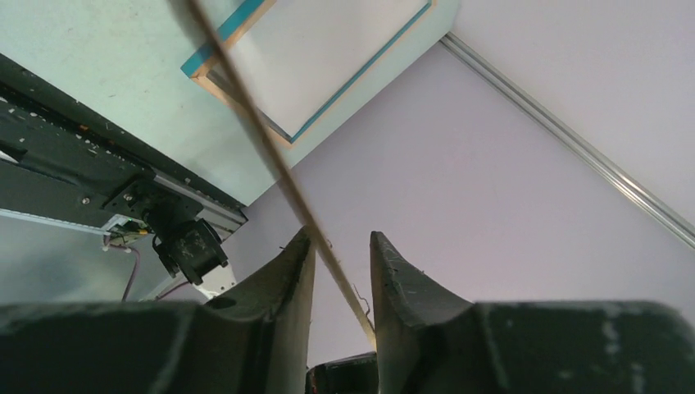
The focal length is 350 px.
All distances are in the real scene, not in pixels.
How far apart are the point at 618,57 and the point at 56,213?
94.0 cm

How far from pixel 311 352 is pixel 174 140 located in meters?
0.558

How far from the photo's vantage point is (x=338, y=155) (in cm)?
93.4

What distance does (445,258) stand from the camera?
84.6 centimetres

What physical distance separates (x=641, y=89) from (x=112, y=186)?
910 millimetres

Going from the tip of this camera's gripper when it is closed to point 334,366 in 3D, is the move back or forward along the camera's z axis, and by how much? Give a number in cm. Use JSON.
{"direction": "forward", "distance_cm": 14.4}

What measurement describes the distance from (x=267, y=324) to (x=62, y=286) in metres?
0.703

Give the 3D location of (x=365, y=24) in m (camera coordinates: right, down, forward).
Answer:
(0.029, -0.315, 0.634)

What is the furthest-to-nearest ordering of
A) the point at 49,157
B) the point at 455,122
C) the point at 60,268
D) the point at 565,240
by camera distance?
the point at 455,122, the point at 565,240, the point at 60,268, the point at 49,157

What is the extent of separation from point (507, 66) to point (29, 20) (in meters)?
0.901

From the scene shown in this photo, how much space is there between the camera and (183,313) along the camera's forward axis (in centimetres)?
3.9

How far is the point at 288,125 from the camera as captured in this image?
70.8cm

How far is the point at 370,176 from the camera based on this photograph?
35.92 inches

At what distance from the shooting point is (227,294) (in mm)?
85

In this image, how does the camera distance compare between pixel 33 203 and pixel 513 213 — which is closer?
pixel 33 203

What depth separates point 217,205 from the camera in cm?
74.4

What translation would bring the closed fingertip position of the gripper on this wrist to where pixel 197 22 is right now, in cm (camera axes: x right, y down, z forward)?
(-17.5, -22.1, 25.5)

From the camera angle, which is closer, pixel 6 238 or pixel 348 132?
pixel 6 238

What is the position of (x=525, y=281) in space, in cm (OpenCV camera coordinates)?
(41.1, 19.3, 81.6)

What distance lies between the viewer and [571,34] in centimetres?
67.9

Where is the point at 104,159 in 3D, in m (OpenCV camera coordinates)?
(-0.316, -0.050, 0.451)

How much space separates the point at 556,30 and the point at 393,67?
1.129 ft

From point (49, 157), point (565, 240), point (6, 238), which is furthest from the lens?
point (565, 240)

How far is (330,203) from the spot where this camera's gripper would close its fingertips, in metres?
0.757

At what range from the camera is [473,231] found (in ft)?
2.806

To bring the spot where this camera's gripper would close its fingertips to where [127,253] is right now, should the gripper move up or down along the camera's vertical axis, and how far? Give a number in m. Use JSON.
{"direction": "down", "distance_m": 0.083}

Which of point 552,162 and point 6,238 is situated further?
point 552,162
